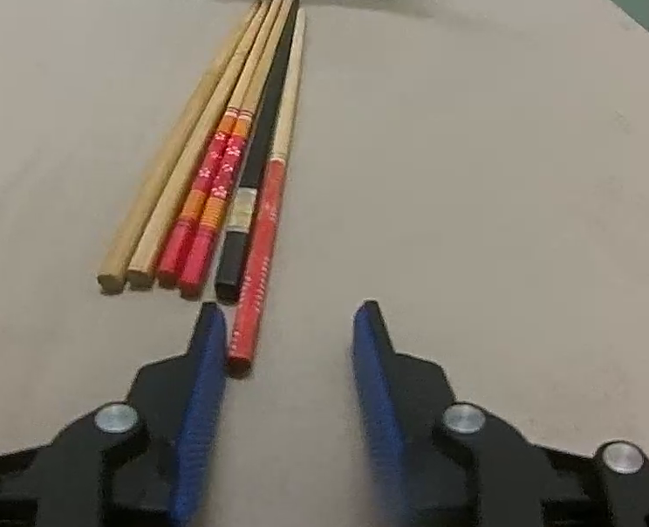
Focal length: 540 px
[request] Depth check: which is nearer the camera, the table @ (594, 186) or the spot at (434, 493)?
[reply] The spot at (434, 493)
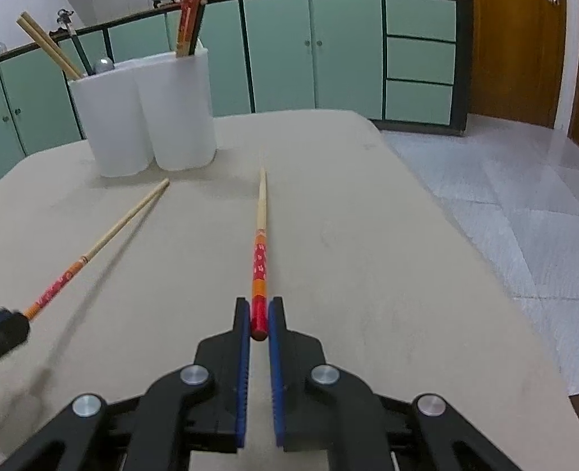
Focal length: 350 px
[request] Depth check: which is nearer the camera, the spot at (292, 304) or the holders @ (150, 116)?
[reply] The spot at (292, 304)
